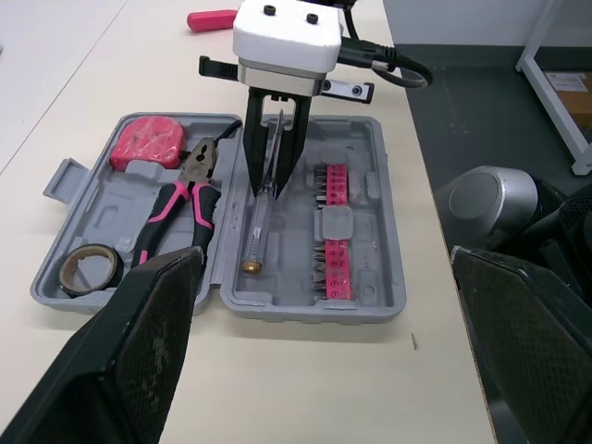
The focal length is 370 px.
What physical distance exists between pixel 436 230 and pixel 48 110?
0.411 m

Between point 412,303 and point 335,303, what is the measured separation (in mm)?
61

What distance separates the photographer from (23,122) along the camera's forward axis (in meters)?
0.373

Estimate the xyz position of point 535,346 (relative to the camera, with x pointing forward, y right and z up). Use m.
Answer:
(0.068, 0.044, -0.023)

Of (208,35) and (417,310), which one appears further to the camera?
(208,35)

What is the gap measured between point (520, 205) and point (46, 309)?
431 millimetres

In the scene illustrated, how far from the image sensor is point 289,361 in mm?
226

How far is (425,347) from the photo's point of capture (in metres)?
0.231

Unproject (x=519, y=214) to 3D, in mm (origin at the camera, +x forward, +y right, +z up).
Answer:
(377, 230, 12)

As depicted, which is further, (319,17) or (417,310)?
(417,310)

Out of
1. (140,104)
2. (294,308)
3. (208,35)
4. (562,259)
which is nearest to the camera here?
(294,308)

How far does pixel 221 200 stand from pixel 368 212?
0.379 ft

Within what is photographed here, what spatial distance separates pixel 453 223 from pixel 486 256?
36.7cm

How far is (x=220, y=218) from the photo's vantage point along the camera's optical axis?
266 millimetres

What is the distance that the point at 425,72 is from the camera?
0.201 m

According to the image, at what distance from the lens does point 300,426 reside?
205 mm

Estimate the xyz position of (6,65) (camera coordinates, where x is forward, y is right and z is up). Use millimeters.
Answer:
(437, -360, 197)

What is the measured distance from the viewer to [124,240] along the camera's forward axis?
0.849ft

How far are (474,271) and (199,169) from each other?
9.93 inches

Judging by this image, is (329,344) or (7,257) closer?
(329,344)

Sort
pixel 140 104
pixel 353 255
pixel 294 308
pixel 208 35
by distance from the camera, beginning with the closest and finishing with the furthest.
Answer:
pixel 294 308, pixel 353 255, pixel 140 104, pixel 208 35

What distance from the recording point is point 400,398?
21.4 cm

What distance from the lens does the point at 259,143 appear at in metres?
0.238
